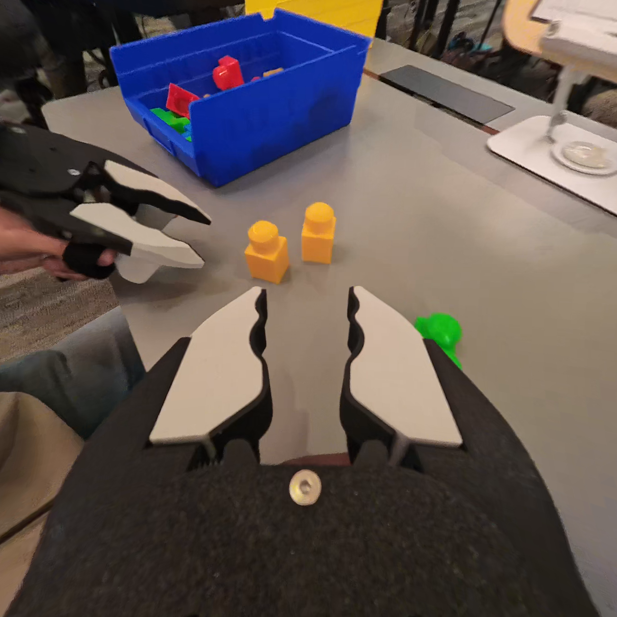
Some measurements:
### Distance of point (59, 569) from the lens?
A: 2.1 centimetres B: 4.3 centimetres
B

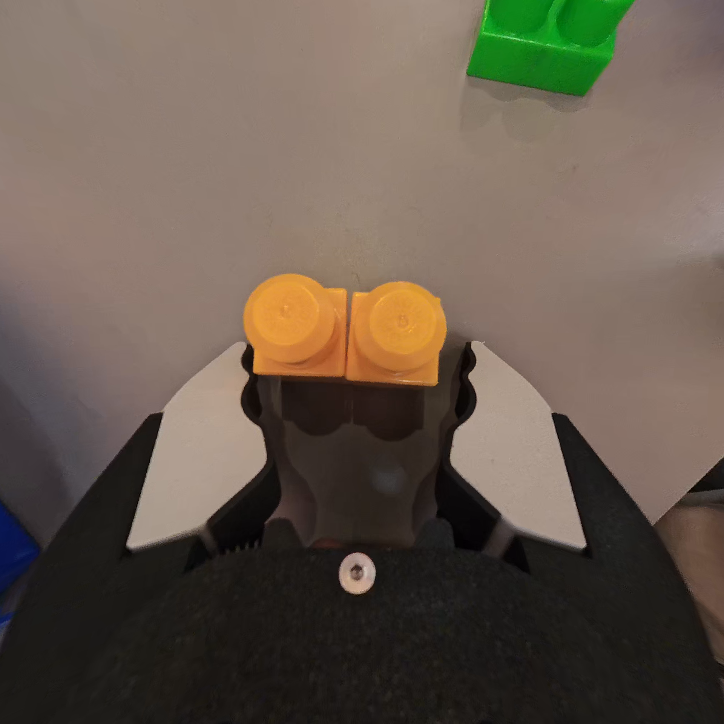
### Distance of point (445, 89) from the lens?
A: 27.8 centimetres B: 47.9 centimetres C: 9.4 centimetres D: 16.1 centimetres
D

